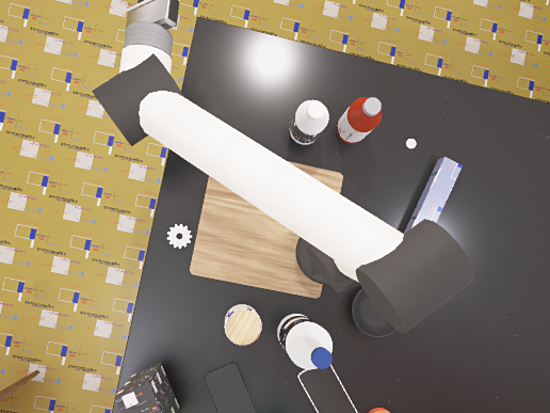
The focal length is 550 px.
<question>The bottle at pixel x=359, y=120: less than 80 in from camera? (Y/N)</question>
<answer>Y</answer>
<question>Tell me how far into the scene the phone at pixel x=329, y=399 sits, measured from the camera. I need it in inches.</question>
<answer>42.6</answer>
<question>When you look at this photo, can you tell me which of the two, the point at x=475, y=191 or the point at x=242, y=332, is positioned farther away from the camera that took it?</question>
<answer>point at x=475, y=191</answer>
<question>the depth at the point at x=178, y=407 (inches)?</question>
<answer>41.4</answer>
